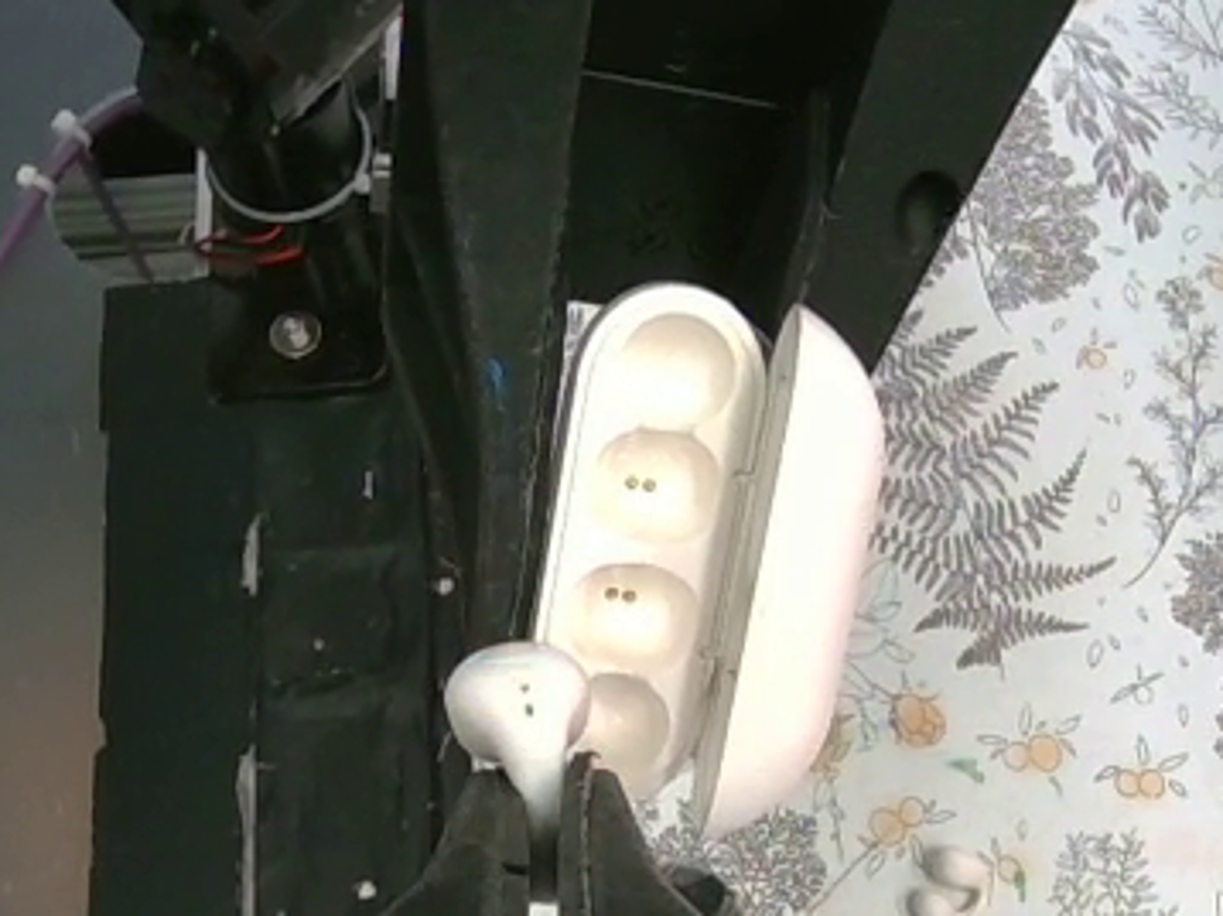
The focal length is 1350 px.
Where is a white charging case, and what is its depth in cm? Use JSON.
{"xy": [719, 469], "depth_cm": 16.9}
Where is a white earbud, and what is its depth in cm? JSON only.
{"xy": [514, 702], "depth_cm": 14.1}
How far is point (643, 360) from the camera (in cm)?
16.6
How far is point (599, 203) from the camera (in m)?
0.198
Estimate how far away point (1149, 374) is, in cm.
50.4
